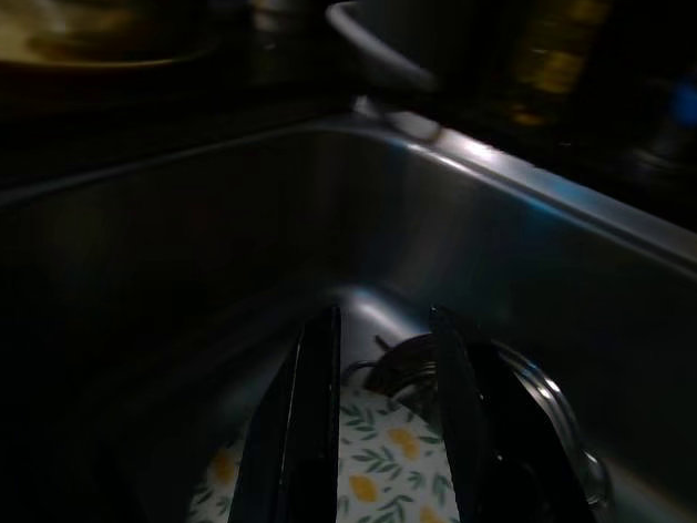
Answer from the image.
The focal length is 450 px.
How much depth separates the spot at pixel <467, 377> from the spot at pixel <405, 298>? In metres, please. The spot at pixel <405, 298> is farther by 0.367 m.
Compute the depth of the spot at pixel <137, 369> in camera coordinates. In metres, please. The depth is 0.363 m.
Looking at this photo, what's the depth of the spot at pixel <205, 496>? In metres, please. Roughly 0.301 m from the viewpoint.
Compare the depth of the spot at pixel <349, 401> and the spot at pixel <296, 160>. Which is farther? The spot at pixel <296, 160> is the more distant one.
Looking at this photo, what's the depth of the spot at pixel <463, 361>? In metres, please. The depth is 0.087 m.
Any idea how far the spot at pixel <405, 298> is from the spot at pixel <137, 369>? In metres, please. My estimate is 0.247 m.
Give the 3D distance separating the spot at pixel <463, 361> and the spot at pixel <349, 401>. In metres, please. Roughly 0.264 m in a straight line.
